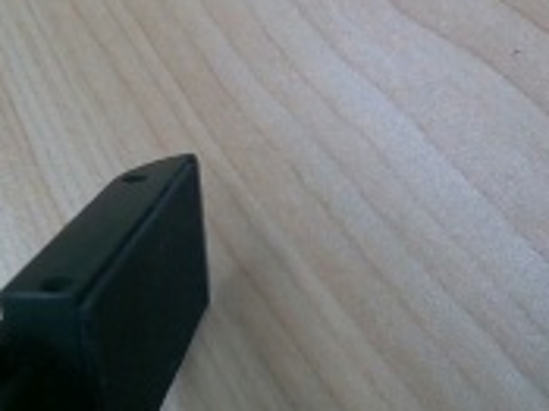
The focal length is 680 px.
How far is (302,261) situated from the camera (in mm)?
108

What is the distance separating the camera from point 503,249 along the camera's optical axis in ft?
0.343

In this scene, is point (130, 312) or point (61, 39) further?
point (61, 39)

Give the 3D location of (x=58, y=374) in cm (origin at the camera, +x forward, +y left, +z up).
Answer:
(6.4, 1.8, -1.5)

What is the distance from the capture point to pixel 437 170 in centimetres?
11.2

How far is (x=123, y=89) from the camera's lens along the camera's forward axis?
0.418 feet

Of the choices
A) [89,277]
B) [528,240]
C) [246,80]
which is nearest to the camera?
[89,277]

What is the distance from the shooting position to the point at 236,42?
129 millimetres

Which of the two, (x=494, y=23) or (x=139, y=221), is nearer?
(x=139, y=221)

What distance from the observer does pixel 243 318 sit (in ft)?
0.349

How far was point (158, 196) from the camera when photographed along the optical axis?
0.255 ft

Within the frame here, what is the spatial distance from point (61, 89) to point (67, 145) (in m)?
0.012

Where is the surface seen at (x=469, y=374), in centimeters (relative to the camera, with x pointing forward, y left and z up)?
(9.8, -2.8, -2.4)

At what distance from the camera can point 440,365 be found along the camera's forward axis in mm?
99

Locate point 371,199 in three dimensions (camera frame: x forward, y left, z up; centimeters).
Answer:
(11.1, -1.6, 0.1)

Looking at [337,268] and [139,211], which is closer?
[139,211]

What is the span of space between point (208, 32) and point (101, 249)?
72 millimetres

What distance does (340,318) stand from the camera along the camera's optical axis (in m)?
0.104

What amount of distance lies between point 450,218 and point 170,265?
49mm

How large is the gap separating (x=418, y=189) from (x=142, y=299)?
0.055 metres

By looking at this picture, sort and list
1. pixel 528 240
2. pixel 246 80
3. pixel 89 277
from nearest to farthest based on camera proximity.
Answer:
1. pixel 89 277
2. pixel 528 240
3. pixel 246 80

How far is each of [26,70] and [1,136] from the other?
0.046 feet

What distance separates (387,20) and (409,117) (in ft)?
0.073
